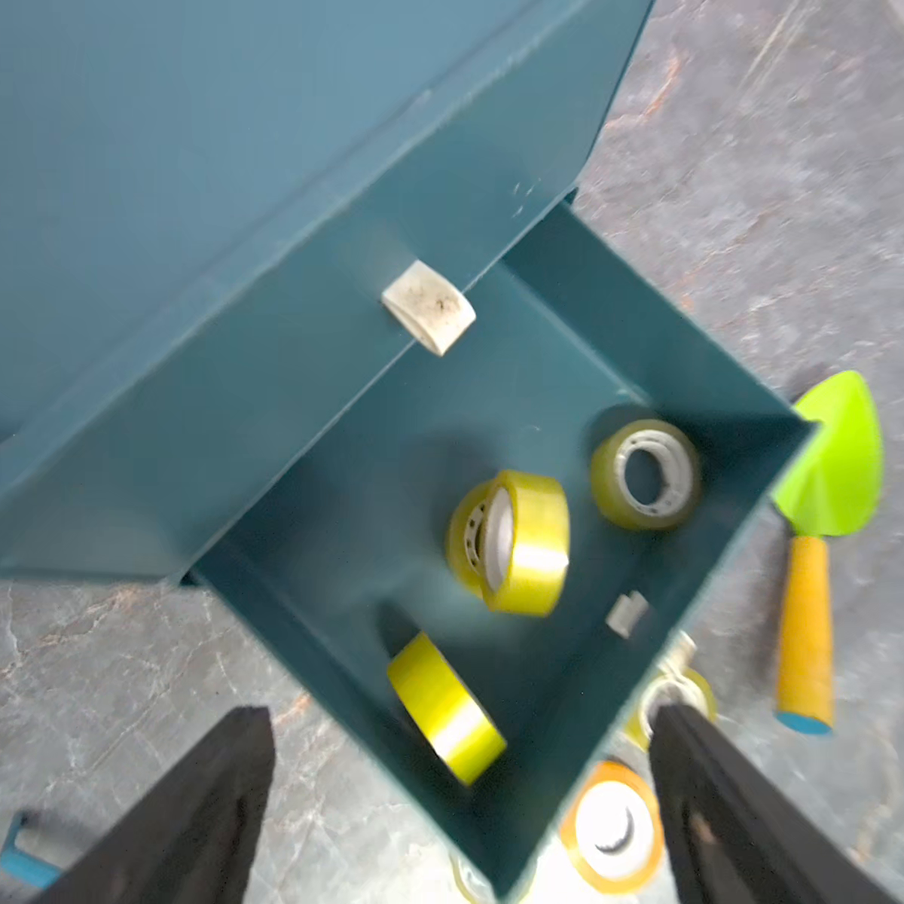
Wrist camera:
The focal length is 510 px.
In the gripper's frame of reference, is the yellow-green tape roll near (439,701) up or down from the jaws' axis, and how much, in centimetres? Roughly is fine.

down 5

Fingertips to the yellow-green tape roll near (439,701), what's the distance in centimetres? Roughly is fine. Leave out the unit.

7

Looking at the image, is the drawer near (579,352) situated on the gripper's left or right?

right

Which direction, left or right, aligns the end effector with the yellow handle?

right

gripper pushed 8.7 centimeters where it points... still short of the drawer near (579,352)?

yes

